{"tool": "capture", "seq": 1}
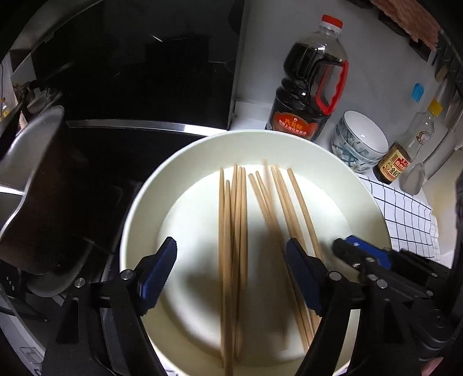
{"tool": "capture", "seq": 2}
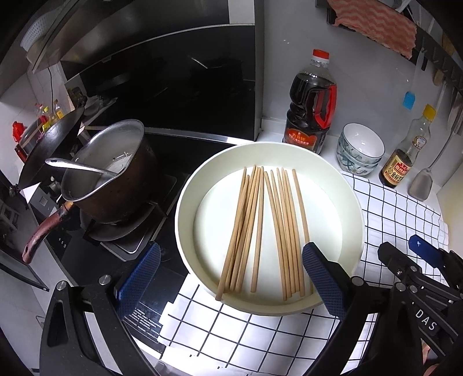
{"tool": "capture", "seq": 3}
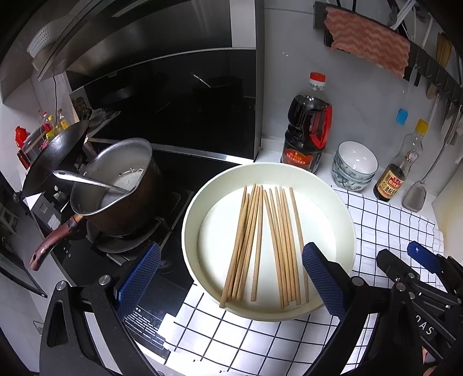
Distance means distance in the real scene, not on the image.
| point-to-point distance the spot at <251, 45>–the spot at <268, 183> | 0.294 meters |
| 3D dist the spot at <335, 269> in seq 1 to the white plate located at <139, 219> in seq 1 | 0.231 meters |
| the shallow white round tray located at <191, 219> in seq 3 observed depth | 0.295 meters |
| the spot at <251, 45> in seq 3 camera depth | 0.246 meters |
